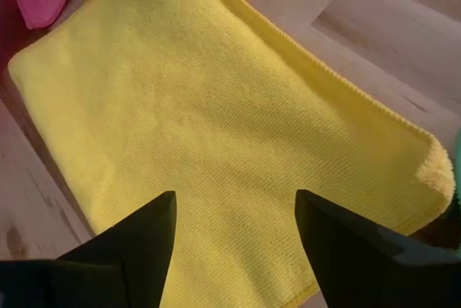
delta to the yellow towel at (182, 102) (gripper frame): left by 0.03 metres, then up by 0.02 metres, then forward by 0.12 metres
